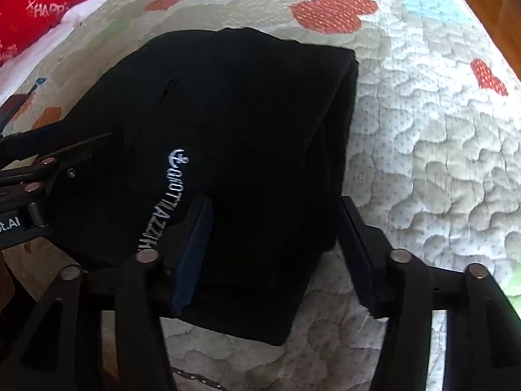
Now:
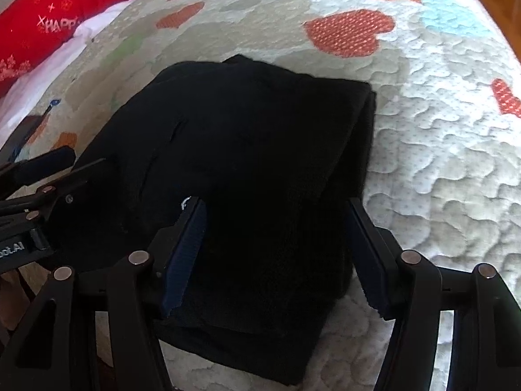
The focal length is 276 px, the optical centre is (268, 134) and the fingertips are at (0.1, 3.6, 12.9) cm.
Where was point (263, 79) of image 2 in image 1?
[250, 40]
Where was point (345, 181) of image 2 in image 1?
[330, 141]
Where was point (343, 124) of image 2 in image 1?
[329, 85]
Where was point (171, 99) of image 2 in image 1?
[160, 58]
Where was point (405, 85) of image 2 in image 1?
[386, 59]
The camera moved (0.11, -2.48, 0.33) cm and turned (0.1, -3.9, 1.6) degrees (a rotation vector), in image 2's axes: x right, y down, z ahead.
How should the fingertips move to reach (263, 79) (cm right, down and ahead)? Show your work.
In image 1: (250, 40)
Lens distortion: too large to triangulate
Depth ≈ 16.3 cm
Right of the camera = (x − centre x) × depth / focal length = (263 − 268) × 16.3 / 276 = -0.3 cm
Down from the camera = (y − centre y) × depth / focal length = (79 − 134) × 16.3 / 276 = -3.2 cm
From the fingertips = (right, down, depth) − fingertips = (-0.3, -3.2, 16.3) − (0.1, 3.6, 12.9) = (-0.4, -6.8, 3.4) cm
Between the fingers? no
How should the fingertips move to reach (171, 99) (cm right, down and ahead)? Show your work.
In image 1: (160, 58)
Lens distortion: too large to triangulate
Depth ≈ 17.5 cm
Right of the camera ≈ -6.4 cm
Down from the camera ≈ -2.3 cm
From the fingertips = (right, down, depth) − fingertips = (-6.4, -2.3, 17.5) − (0.1, 3.6, 12.9) = (-6.5, -5.9, 4.6) cm
Between the fingers? no
